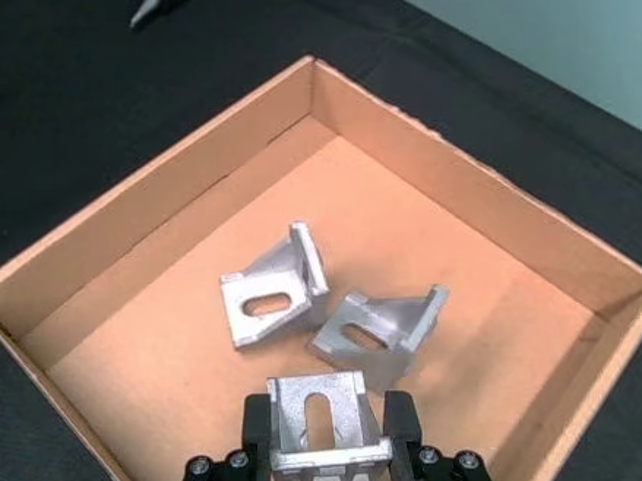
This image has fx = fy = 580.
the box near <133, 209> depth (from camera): 10.3 inches.
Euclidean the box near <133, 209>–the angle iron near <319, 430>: 5.0 inches.
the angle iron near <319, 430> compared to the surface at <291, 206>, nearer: The angle iron near <319, 430>.
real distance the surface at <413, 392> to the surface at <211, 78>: 8.6 inches.
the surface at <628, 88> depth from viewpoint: 24.7 inches.
